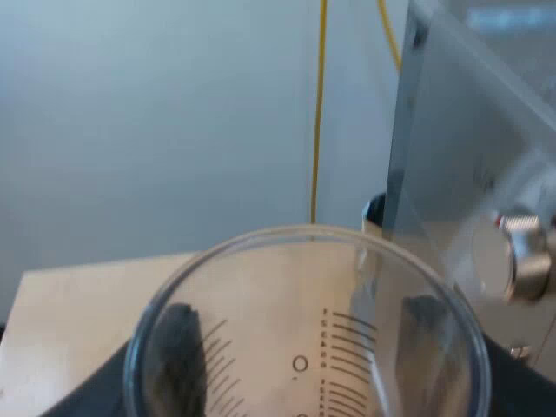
Question: For my depth test, please say which of the spot at pixel [89, 250] and the spot at pixel [445, 16] is the farther object.
Answer: the spot at pixel [89, 250]

Question: Distance of the spot at pixel [89, 250] relative to the spot at pixel [91, 260]?
Answer: 29 mm

Question: What's the depth to the spot at pixel [513, 155]?
Answer: 219 mm

Question: The spot at pixel [363, 92] vs the spot at pixel [102, 395]: is the first one nearer the camera? (yes/no)
Answer: no

Question: How far off is the spot at pixel [91, 260] from whoever took this picture?
Answer: 1194 mm

